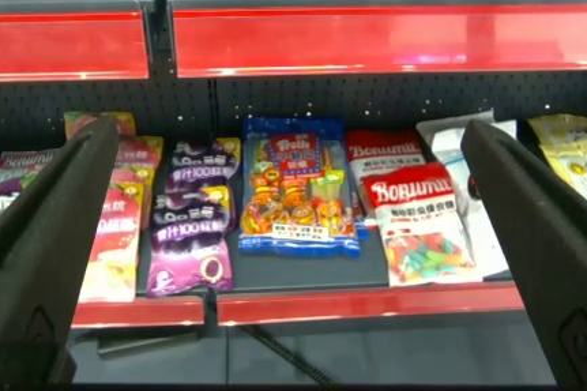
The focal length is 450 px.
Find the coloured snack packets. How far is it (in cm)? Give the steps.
Location: (294, 185)
Edge pixels: (244, 185), (353, 188)
Span in pixels = sqrt((353 - 244)^2 + (188 - 185)^2) = 109 px
Physical span: about 15.4 cm
Distance = focal length * physical span / span in pixels = 450 * 15.4 / 109 = 63.6 cm
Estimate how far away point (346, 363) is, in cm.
86.0
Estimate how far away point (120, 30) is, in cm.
25.7
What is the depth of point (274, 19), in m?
0.256
